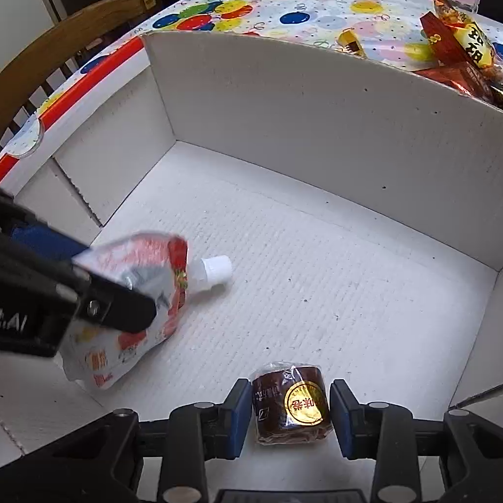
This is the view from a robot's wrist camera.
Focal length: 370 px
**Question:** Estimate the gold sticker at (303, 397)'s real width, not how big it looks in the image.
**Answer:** ~0.5 in

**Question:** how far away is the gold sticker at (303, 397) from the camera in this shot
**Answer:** ~5.6 in

